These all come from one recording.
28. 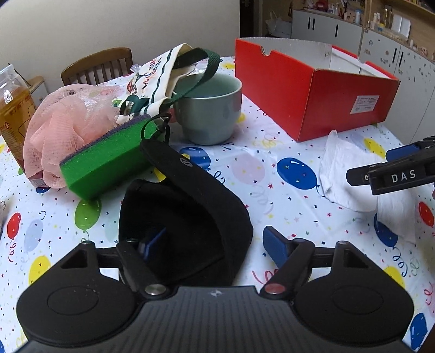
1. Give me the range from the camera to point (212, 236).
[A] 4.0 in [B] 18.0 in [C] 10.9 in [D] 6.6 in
[D]
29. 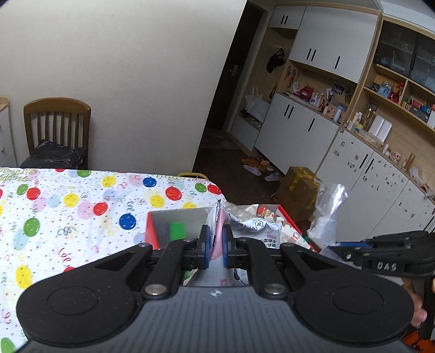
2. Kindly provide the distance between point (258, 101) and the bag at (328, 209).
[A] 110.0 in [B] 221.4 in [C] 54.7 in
[A]
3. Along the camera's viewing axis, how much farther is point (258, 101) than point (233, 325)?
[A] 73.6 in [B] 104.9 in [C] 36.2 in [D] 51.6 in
[B]
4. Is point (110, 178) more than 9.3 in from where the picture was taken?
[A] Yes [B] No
[A]
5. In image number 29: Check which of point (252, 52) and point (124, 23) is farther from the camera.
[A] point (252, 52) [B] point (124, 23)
[A]
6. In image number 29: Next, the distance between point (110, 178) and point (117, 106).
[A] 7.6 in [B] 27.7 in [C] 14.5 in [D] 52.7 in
[B]
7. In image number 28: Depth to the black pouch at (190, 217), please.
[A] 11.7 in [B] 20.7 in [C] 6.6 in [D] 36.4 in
[C]
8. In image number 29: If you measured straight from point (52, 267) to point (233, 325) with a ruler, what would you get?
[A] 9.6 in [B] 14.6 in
[B]
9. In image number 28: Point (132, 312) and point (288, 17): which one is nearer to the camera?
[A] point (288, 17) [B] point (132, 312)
[B]
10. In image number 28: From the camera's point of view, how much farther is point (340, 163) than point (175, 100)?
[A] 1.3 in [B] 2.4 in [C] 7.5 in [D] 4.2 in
[A]
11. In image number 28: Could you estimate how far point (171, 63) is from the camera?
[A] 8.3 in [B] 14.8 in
[A]
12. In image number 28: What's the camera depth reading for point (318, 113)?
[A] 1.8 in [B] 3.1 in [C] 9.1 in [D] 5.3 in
[C]
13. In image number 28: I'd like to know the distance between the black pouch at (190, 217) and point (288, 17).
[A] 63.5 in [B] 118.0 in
[B]
